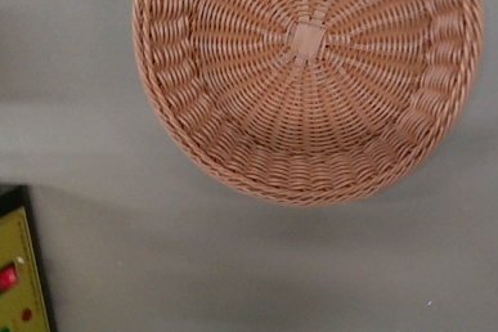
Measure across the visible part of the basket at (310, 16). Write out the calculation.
Actual size ~ 29.0 cm
Opposite edges: (134, 36), (481, 36)
Size in pixels = 481 - 134 = 347 px
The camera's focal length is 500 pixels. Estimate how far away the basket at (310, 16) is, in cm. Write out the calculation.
Distance from the camera = focal length * actual size / size in pixels = 500 * 29.0 / 347 = 41.8 cm
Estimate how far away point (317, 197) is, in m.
0.451
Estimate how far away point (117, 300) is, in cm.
58.4
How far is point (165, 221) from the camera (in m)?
0.545
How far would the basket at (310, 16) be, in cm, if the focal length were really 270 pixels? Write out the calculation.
Distance from the camera = focal length * actual size / size in pixels = 270 * 29.0 / 347 = 22.6 cm
